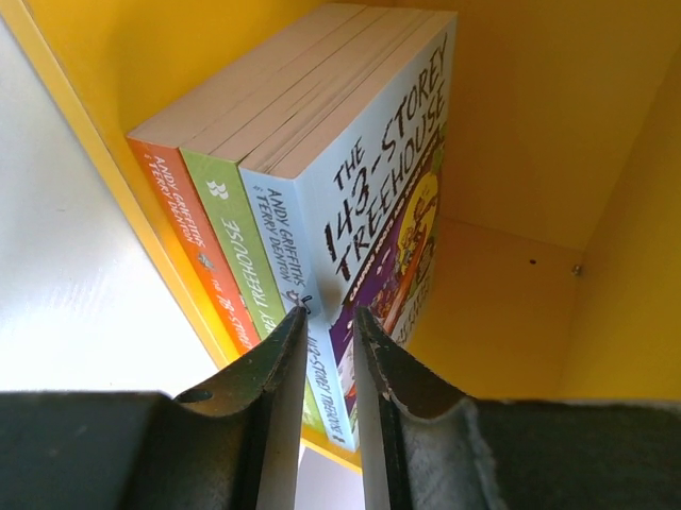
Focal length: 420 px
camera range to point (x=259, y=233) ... 13.0 cm
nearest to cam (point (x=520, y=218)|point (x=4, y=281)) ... Point (x=4, y=281)
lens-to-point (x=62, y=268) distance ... 14.0 cm
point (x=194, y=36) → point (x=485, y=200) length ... 26.3 cm
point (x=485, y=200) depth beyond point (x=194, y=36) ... 19.9 cm
